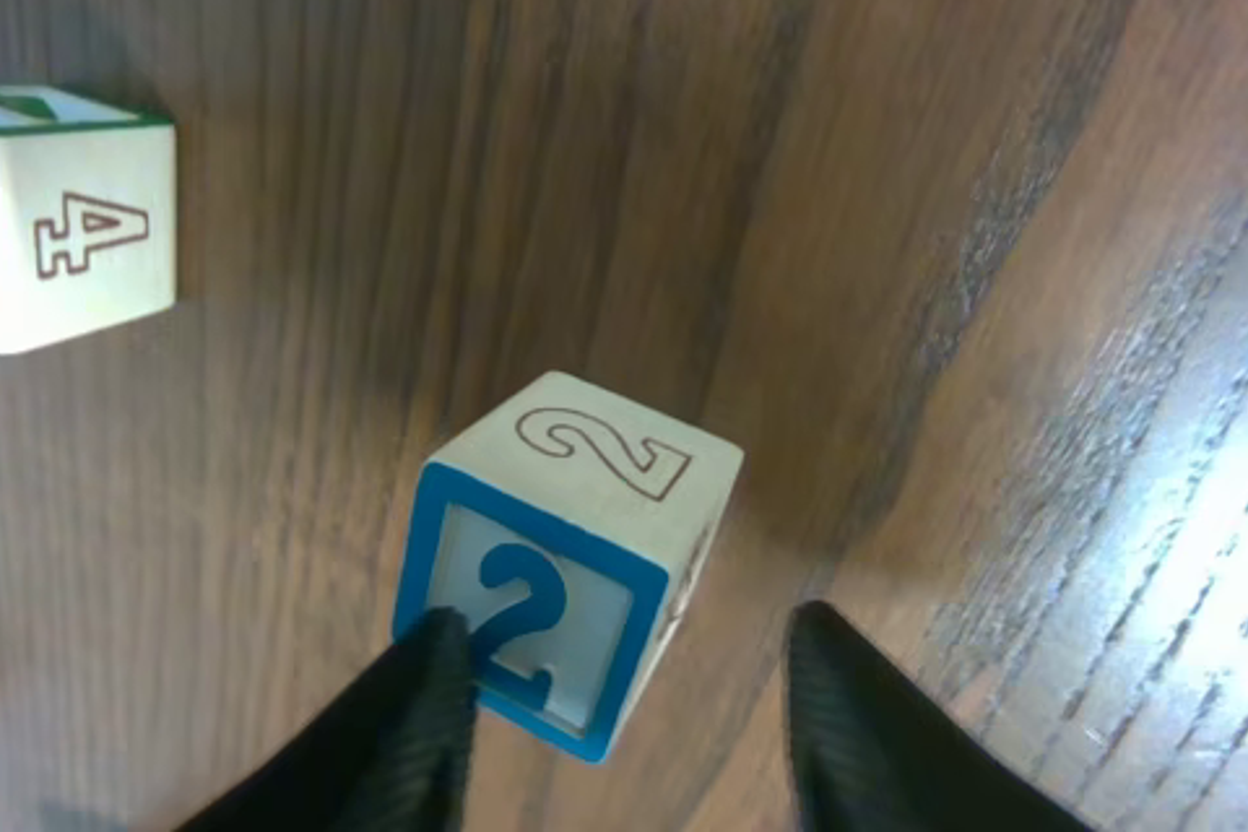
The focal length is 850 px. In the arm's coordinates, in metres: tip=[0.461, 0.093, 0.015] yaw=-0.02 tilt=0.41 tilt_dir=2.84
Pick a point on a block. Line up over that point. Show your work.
Block: at (570, 497)
Spot straight below the gripper: (616, 670)
Error right in the image ≈ -0.004 m
Error up in the image ≈ 0.021 m
Image right, in the arm's axes = (cos(yaw), sin(yaw)) = (cos(-0.02), sin(-0.02)) = (1.000, -0.020)
Image up, in the arm's axes = (-sin(yaw), cos(yaw)) = (0.020, 1.000)
Move = error right × image right + error up × image up = -0.004 × (1.000, -0.020) + 0.021 × (0.020, 1.000) = (-0.004, 0.021) m
Goal = tip + move = (0.461, 0.093) + (-0.004, 0.021) = (0.457, 0.114) m
Length of the move = √((-0.004)² + 0.021²) = 0.021 m
Lined up before moving (within 0.02 m)? 0.021 ≥ 0.02, so no
